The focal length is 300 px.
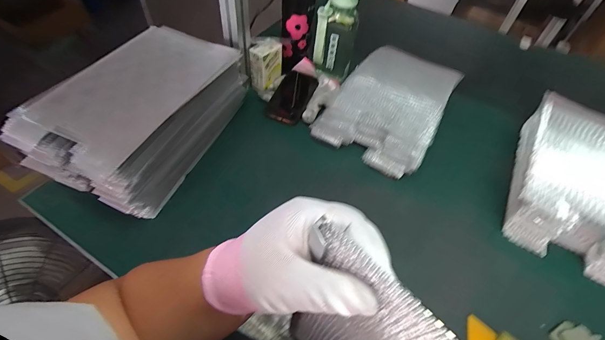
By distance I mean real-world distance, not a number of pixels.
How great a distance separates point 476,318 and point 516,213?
19.7 centimetres

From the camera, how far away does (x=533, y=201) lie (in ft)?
1.636

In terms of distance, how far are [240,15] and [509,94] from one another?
2.633 feet

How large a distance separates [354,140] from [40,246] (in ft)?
2.335

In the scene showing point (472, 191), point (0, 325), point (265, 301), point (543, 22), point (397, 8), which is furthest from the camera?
point (543, 22)

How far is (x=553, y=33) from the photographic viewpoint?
1.948 m

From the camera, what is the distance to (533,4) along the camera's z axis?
194.1 cm

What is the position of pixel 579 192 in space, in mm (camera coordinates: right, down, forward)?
(467, 38, 520)

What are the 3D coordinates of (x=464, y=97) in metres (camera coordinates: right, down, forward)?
(0.483, -0.218, 0.922)

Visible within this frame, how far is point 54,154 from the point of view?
0.472 m

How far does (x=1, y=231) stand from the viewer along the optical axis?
0.642 meters

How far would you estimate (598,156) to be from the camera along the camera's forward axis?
1.900 ft

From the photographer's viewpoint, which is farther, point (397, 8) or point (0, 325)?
point (397, 8)

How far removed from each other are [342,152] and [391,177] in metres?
0.111

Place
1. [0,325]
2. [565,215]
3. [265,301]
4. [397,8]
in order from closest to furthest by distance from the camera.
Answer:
1. [265,301]
2. [0,325]
3. [565,215]
4. [397,8]

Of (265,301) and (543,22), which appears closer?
(265,301)

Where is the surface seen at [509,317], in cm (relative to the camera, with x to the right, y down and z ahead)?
(31.7, 22.6, 46.7)

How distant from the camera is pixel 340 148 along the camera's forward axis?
0.636 m

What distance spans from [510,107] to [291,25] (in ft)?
2.294

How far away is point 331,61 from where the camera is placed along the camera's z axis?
738mm

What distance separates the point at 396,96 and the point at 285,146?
9.85 inches

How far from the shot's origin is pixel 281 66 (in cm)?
73.7

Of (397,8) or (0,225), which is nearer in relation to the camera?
(0,225)
